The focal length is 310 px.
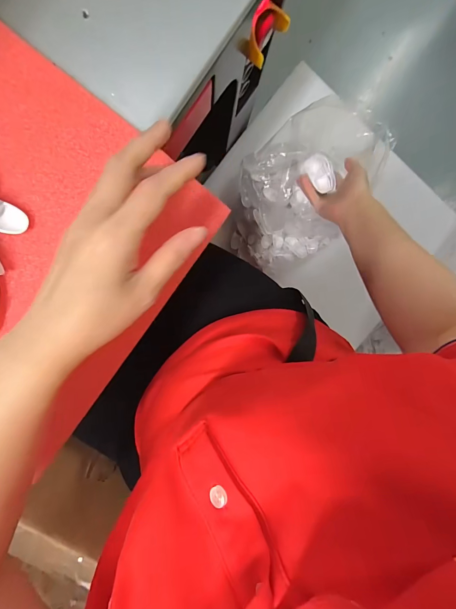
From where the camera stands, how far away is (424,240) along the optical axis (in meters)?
0.766

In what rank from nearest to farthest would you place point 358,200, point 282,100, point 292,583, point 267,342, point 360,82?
point 292,583 < point 267,342 < point 358,200 < point 282,100 < point 360,82

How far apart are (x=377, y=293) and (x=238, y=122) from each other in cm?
48.9

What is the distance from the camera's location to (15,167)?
26.1 cm

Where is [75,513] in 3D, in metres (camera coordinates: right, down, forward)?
(-0.221, 0.300, 0.454)

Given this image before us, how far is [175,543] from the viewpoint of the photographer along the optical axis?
178 millimetres

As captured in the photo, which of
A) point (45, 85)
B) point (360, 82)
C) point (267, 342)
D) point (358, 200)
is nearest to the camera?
point (45, 85)

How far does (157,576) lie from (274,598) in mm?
65

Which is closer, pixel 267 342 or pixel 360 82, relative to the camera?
pixel 267 342

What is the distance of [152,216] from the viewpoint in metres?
0.182

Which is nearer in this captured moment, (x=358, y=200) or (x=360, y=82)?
(x=358, y=200)

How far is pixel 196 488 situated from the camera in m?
0.194

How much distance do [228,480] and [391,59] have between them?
127.6 centimetres

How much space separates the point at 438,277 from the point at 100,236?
12.38 inches

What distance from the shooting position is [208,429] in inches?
8.45

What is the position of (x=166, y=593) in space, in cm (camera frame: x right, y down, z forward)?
(-3.2, 15.1, 16.5)

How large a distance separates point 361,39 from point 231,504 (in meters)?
1.248

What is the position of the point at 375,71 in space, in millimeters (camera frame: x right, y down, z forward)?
(478, -758, 993)

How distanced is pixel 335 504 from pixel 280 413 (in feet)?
0.196

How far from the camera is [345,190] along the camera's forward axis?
44.5cm

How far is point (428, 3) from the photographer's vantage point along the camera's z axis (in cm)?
89.6

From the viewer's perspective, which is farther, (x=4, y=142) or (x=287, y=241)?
(x=287, y=241)

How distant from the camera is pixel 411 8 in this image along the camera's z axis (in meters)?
0.887
